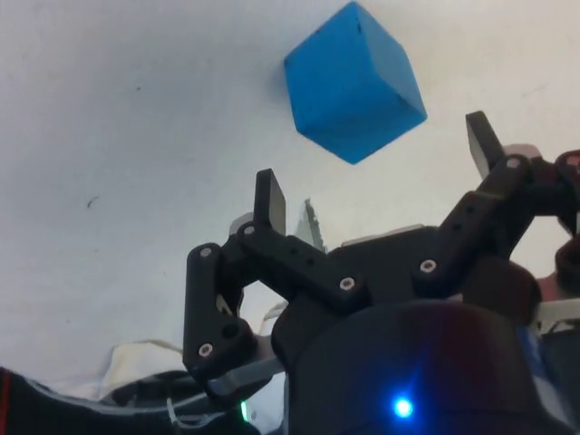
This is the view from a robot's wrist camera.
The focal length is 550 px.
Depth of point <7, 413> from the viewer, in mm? Approximately 944 mm
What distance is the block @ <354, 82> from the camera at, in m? Approximately 0.253 m
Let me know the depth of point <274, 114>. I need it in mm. Approximately 335 mm
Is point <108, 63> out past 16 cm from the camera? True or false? True
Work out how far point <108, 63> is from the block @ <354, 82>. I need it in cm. Approximately 12.8 cm
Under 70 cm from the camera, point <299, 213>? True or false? True
